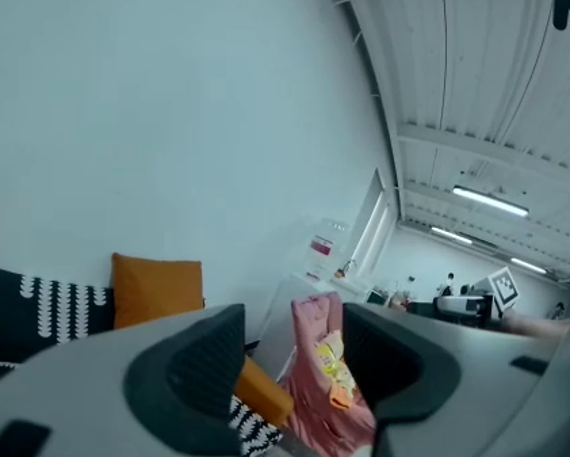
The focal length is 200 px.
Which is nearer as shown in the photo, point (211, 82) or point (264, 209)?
point (211, 82)

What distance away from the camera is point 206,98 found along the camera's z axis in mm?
671

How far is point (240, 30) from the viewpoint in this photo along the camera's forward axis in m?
0.626

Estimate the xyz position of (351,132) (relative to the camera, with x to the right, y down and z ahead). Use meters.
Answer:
(0.589, -0.848, 1.636)

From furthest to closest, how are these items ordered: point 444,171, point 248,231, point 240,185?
point 444,171, point 248,231, point 240,185

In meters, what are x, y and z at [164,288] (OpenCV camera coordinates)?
(-0.460, 0.235, 0.718)

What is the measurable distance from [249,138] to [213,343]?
0.959 meters

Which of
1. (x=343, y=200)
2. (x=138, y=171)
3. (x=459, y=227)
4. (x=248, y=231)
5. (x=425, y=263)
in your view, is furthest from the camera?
(x=425, y=263)

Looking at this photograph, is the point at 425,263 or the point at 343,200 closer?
the point at 343,200

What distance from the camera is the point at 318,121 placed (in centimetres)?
123.8

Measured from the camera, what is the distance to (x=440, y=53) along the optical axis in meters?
1.017

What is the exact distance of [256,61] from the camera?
2.455 feet

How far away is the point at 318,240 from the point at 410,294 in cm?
406.3

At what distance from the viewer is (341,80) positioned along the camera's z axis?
126.8cm

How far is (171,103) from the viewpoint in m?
0.589

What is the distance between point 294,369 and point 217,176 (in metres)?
0.913

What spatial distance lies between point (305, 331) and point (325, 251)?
0.662 m

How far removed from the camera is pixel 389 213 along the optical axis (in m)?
4.438

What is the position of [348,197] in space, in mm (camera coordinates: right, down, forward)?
(662, -319, 2047)

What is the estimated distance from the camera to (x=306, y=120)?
1.145 metres

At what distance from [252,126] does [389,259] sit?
232.20 inches

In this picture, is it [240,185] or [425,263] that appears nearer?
[240,185]

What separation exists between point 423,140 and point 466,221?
3474mm
